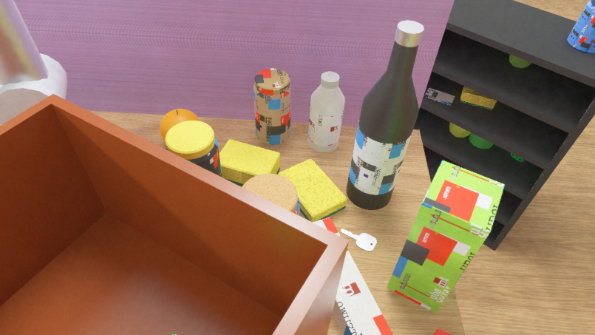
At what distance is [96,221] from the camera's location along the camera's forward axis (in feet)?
2.083

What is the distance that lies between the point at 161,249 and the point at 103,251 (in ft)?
0.273

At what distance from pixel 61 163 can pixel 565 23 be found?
1240 millimetres

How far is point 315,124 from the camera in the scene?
719 millimetres

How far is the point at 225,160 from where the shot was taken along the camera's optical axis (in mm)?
682

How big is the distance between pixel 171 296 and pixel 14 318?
7.80 inches

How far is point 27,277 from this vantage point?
0.561 meters

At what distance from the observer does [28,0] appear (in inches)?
28.50

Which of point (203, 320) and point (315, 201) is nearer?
point (203, 320)

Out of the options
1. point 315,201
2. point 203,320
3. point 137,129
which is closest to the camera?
point 203,320

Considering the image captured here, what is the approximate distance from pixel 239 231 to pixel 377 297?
0.241 m

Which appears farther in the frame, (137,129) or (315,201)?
(137,129)

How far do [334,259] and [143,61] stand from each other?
628 millimetres

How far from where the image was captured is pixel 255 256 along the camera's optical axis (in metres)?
0.466

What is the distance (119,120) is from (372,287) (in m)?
0.566

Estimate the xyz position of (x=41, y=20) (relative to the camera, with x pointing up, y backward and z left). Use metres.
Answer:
(0.270, -0.751, 0.471)

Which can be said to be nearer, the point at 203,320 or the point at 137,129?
the point at 203,320

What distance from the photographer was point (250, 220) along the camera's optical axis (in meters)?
0.417

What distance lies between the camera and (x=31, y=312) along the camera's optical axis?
0.536m

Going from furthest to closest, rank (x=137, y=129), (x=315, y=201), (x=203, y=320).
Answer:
(x=137, y=129) → (x=315, y=201) → (x=203, y=320)

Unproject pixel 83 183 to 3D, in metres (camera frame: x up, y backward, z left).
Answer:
(-0.022, -0.581, 0.304)

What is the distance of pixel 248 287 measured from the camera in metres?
0.537

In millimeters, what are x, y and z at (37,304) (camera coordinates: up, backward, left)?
(-182, -543, 346)
